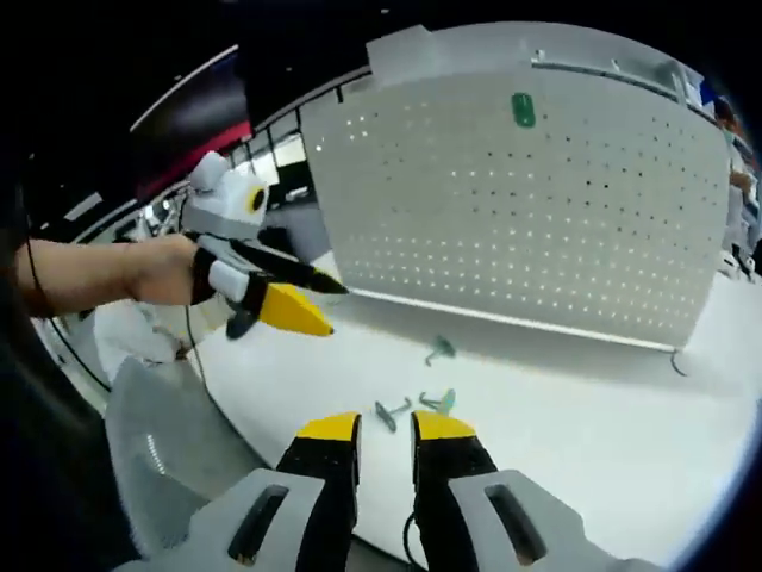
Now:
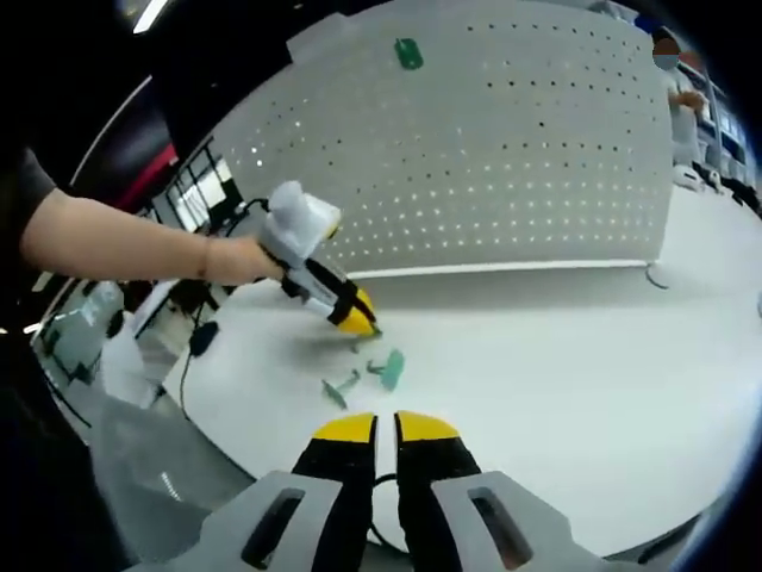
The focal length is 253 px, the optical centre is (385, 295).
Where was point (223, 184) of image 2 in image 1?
[278, 168]
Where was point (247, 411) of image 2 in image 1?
[283, 411]
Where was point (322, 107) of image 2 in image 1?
[427, 135]
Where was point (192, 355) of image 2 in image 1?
[227, 337]
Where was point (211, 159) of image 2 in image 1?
[270, 140]
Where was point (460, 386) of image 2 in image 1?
[501, 432]
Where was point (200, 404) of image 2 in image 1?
[226, 386]
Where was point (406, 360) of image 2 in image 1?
[456, 398]
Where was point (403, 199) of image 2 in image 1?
[483, 246]
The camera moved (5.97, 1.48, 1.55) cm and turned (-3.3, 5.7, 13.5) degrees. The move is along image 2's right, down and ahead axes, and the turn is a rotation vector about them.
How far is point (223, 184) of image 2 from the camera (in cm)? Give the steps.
Same point in image 1: (278, 168)
Lens distortion: too large to triangulate
Depth by eye ≈ 226.5 cm
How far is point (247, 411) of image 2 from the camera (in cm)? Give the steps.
Same point in image 1: (283, 411)
Lens distortion: too large to triangulate
Depth by eye ≈ 28.2 cm
